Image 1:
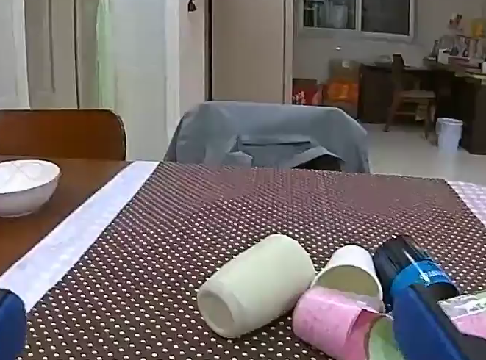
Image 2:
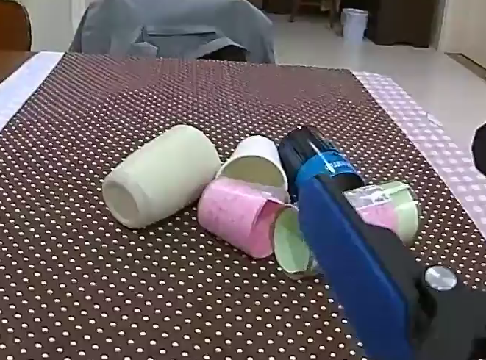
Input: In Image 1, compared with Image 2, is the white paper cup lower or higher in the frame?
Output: Lower
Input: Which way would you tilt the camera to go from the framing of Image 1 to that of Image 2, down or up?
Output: Down
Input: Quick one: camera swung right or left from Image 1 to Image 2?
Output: Right
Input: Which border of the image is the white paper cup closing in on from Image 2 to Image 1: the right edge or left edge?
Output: Right edge
